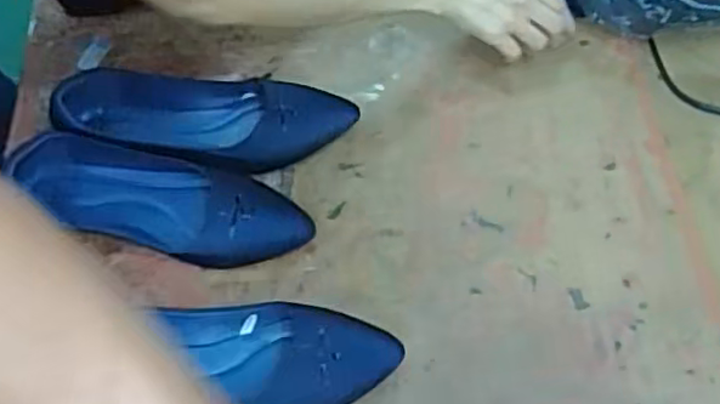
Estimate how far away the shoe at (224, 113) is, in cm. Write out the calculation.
Edge pixels: (55, 88), (346, 133)
Physical size across the view ≈ 26.7 cm
Size in pixels = √((346 - 55)² + (133 - 88)²) = 294 px
Focal length ≈ 730 px
Depth = focal length × physical size / size in pixels = 730 × 26.7 / 294 = 66.3 cm
